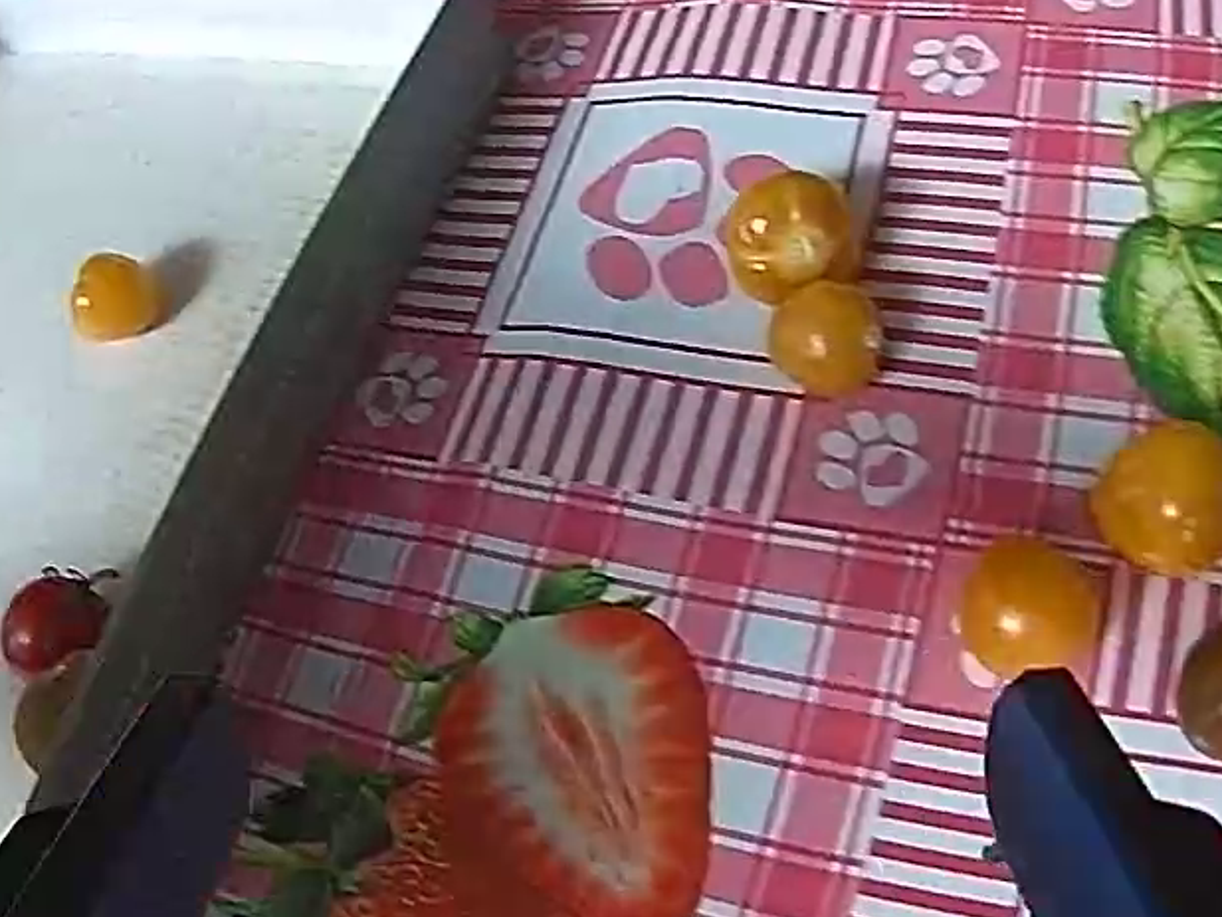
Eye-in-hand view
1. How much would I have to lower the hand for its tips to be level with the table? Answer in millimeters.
65
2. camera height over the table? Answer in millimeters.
189
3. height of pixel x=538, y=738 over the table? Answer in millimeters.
0
